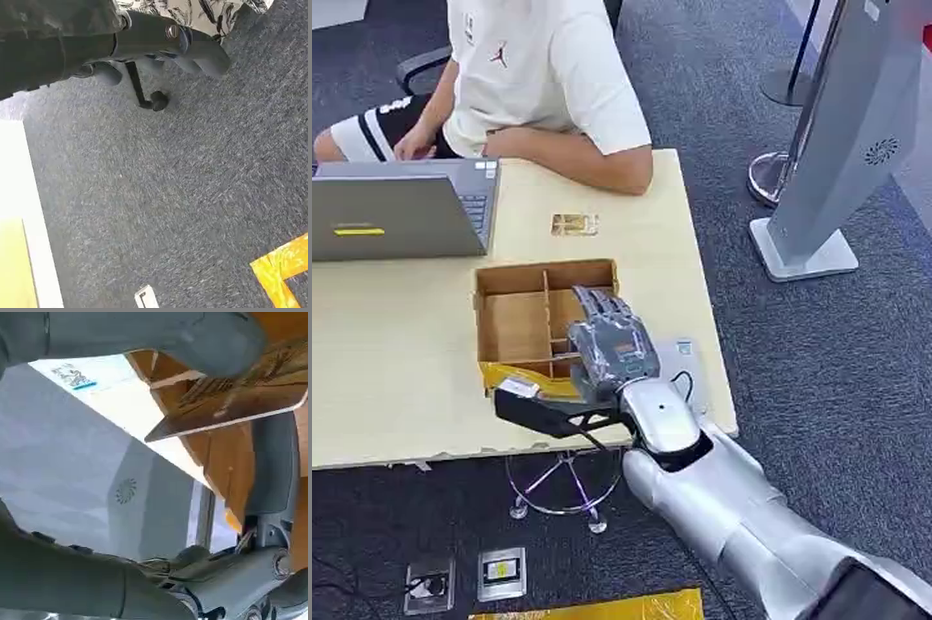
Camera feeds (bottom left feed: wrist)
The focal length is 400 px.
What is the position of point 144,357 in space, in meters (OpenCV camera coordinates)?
(-0.003, -0.046, 0.177)

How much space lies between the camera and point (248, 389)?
0.121 metres

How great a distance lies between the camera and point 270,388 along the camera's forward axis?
0.366ft

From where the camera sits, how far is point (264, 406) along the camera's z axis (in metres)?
0.103

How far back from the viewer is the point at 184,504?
48.55 inches

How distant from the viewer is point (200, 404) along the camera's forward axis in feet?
0.432

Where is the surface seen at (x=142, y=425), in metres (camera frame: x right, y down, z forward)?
(-0.008, -0.037, 0.376)

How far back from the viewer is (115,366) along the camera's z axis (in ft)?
0.829

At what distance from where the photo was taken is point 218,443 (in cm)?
21.5

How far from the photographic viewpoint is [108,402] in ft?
1.123

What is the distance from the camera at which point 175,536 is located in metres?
1.189
